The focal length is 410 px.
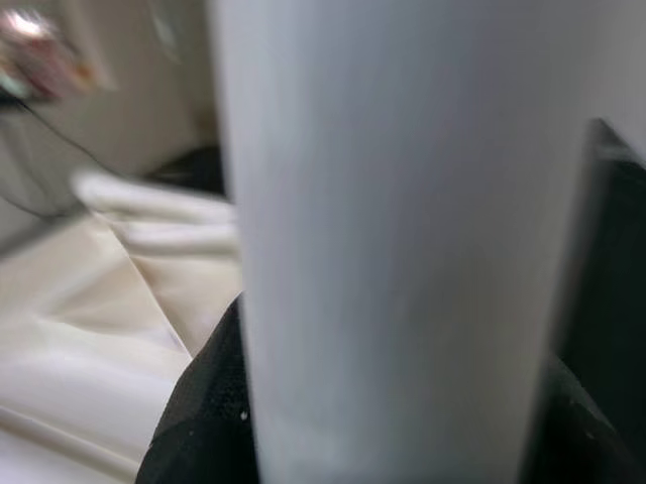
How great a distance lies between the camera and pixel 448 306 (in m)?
0.049

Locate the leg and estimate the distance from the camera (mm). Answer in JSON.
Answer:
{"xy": [394, 242], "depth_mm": 46}

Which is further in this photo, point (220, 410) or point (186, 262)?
point (186, 262)

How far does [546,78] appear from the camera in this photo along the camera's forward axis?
0.045m

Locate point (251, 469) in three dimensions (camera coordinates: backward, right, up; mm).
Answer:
(-61, -11, -35)

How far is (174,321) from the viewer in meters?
0.275

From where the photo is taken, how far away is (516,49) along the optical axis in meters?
0.041

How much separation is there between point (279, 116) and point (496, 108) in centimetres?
2.3

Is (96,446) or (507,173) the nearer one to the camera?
(507,173)

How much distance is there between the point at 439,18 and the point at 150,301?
11.67 inches

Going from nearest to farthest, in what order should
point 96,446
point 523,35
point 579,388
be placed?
1. point 523,35
2. point 579,388
3. point 96,446

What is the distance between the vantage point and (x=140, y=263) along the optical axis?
337mm

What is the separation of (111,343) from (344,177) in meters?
0.277

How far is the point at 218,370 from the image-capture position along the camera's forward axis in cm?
6.3

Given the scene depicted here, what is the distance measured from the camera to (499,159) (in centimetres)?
4.4

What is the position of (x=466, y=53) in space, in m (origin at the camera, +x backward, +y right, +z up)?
(-0.040, 0.014, 0.018)

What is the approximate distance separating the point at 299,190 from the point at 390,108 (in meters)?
0.013

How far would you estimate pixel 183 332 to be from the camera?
0.266m
